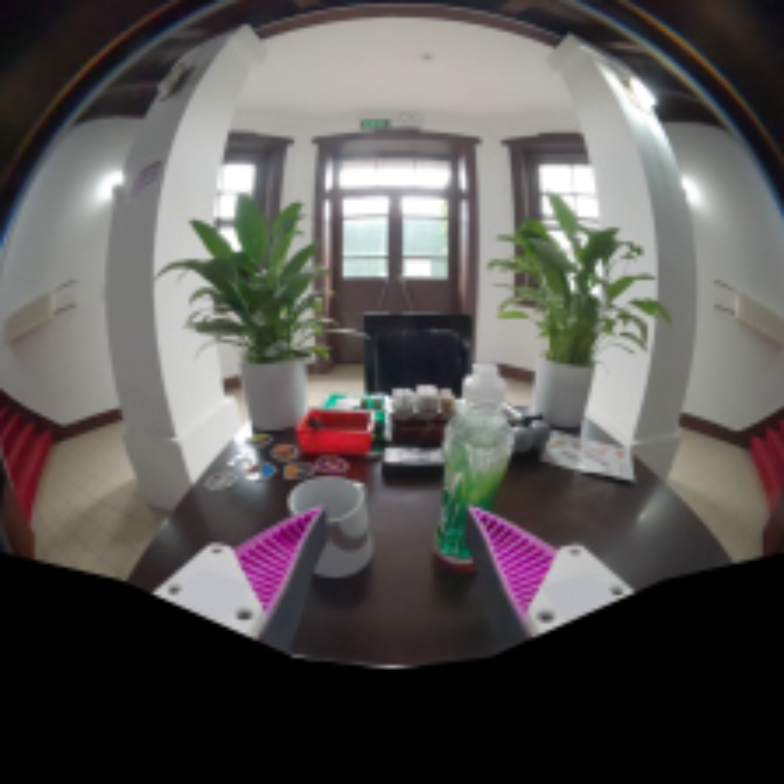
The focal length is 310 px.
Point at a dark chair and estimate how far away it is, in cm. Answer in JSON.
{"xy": [414, 351], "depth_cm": 110.3}
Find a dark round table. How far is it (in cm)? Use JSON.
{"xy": [404, 603], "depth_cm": 27.5}
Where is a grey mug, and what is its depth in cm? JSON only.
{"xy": [337, 523], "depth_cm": 27.4}
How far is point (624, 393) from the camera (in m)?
0.999
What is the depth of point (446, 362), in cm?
109.5
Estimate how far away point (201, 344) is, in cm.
118.6
